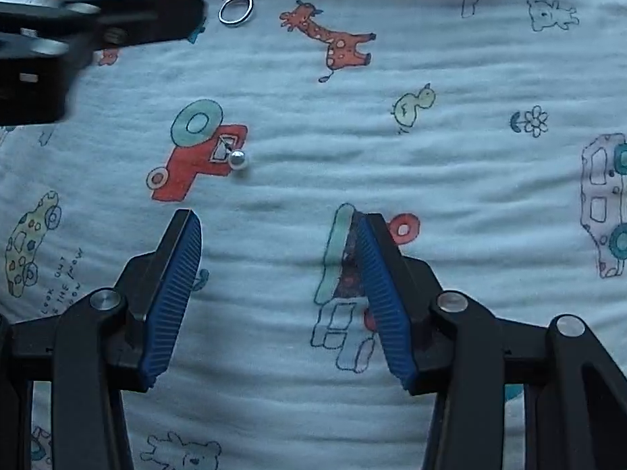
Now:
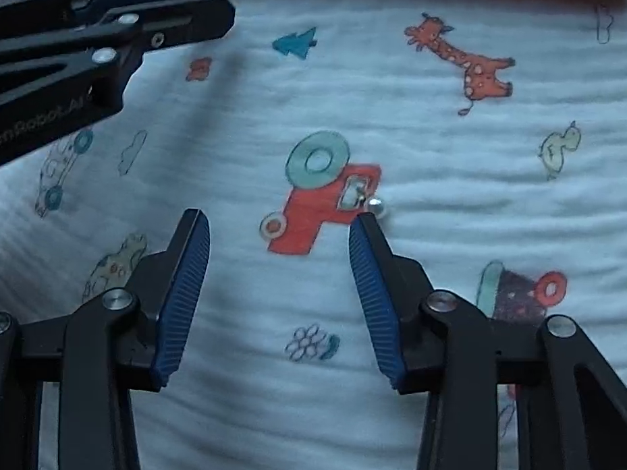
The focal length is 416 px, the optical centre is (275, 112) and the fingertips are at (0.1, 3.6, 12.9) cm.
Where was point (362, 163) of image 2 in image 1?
[232, 124]
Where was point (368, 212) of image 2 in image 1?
[228, 159]
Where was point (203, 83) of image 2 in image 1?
[111, 66]
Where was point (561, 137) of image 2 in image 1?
[415, 97]
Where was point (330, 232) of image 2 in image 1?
[202, 182]
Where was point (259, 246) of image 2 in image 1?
[145, 195]
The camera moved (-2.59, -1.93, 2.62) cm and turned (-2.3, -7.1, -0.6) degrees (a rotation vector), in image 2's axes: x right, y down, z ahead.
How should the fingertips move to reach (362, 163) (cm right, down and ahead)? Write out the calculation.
Match in image 1: (232, 124)
Lens distortion: small
With the camera's turn undone = (232, 124) rotated by (2.3, 7.1, 0.6) degrees = (284, 107)
Shift in x = 284 - 362 = -78 px
Pixels from centre = 284 - 275 = 9 px
Depth = (focal length * move right - pixels from centre * move ahead) / shift = (416 * (-2.59) - 9 * 2.62) / (-78) = (-1077.44 - 23.58) / (-78) = -1101.02 / (-78) = 14.1 cm
Right of the camera = (x - centre x) * depth / focal length = (362 - 275) * 14.1 / 416 = 2.9 cm
Down from the camera = (y - centre y) * depth / focal length = (163 - 112) * 14.1 / 416 = 1.7 cm
Offset = (right, down, depth) - fingertips = (2.9, 1.7, 14.1) - (0.1, 3.6, 12.9) = (2.8, -1.9, 1.2) cm
Between the fingers? no
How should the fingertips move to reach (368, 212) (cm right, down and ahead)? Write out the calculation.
Match in image 1: (228, 159)
Lens distortion: small
With the camera's turn undone = (228, 159) rotated by (2.3, 7.1, 0.6) degrees = (279, 142)
Shift in x = 279 - 368 = -89 px
Pixels from centre = 279 - 275 = 4 px
Depth = (focal length * move right - pixels from centre * move ahead) / shift = (416 * (-2.59) - 4 * 2.62) / (-89) = (-1077.44 - 10.48) / (-89) = -1087.92 / (-89) = 12.2 cm
Right of the camera ≈ 2.8 cm
Down from the camera ≈ 3.1 cm
Offset = (right, down, depth) - fingertips = (2.8, 3.1, 12.2) - (0.1, 3.6, 12.9) = (2.7, -0.5, -0.7) cm
Between the fingers? maybe
